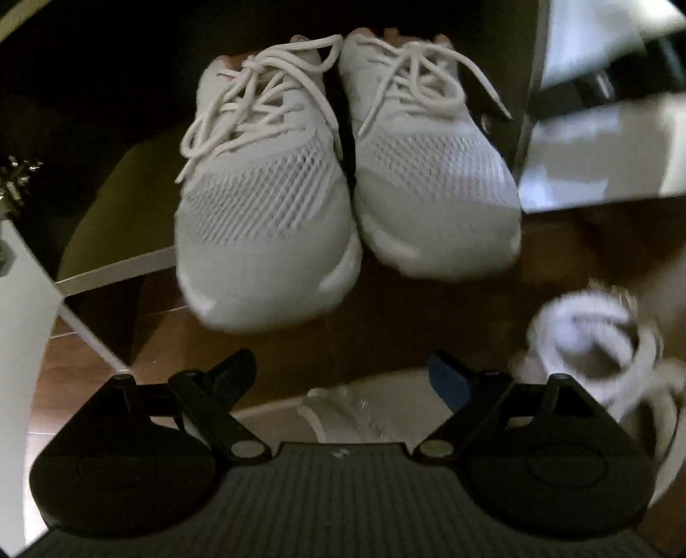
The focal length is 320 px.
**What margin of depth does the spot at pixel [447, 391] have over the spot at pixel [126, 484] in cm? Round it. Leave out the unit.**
8

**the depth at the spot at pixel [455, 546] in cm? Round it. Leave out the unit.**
3

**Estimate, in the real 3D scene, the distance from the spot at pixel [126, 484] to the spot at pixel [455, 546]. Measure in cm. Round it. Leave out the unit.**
6

